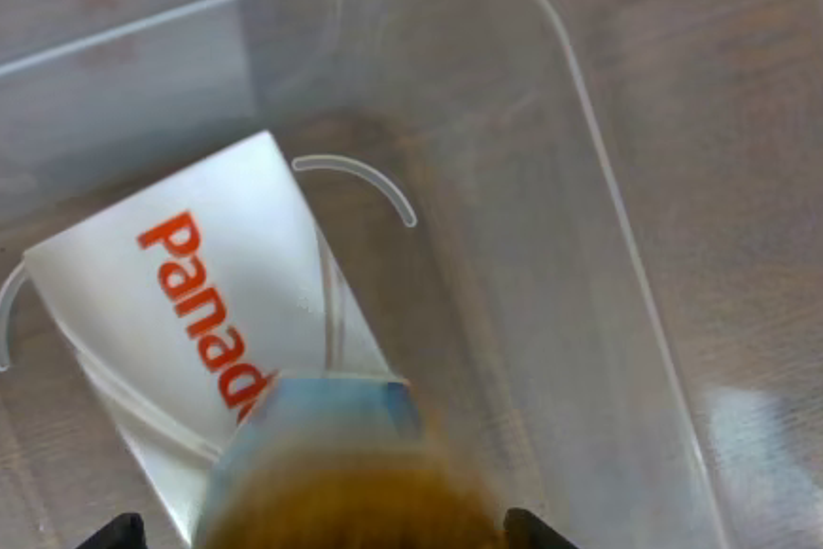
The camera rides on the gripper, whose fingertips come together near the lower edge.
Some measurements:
Q: fingertip offset to the container at (649,296) in gripper frame (mm)? Reply in plain English.
Shift 80 mm to the right, 13 mm up and 68 mm forward.
